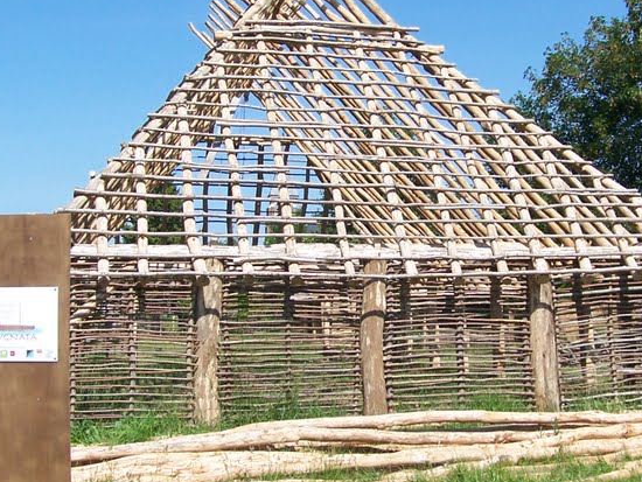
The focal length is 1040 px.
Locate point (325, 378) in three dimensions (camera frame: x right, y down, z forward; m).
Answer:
(0.05, 1.49, 11.29)

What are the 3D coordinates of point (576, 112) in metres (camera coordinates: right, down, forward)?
(7.02, -3.53, 28.38)

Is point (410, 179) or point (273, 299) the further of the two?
point (410, 179)

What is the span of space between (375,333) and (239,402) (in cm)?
162

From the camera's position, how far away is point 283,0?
14687 mm

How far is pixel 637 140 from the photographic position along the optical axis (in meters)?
27.3

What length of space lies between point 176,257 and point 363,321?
2.17m

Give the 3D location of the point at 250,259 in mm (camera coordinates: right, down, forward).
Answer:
(-726, 192, 10734)

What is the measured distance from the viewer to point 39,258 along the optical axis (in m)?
4.86

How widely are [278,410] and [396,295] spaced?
1822mm

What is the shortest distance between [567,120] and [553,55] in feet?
6.13

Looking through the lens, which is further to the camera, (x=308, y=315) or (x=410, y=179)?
(x=410, y=179)

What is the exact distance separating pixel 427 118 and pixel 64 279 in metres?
8.59

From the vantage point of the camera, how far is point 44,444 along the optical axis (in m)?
4.82

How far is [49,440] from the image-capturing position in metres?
4.82

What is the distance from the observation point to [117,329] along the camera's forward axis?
1082 centimetres

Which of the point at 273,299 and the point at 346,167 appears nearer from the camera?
the point at 273,299

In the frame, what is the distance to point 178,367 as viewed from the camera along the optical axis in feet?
35.8

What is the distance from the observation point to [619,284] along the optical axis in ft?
40.3

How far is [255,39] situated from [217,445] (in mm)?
6346

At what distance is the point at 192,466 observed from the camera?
823cm
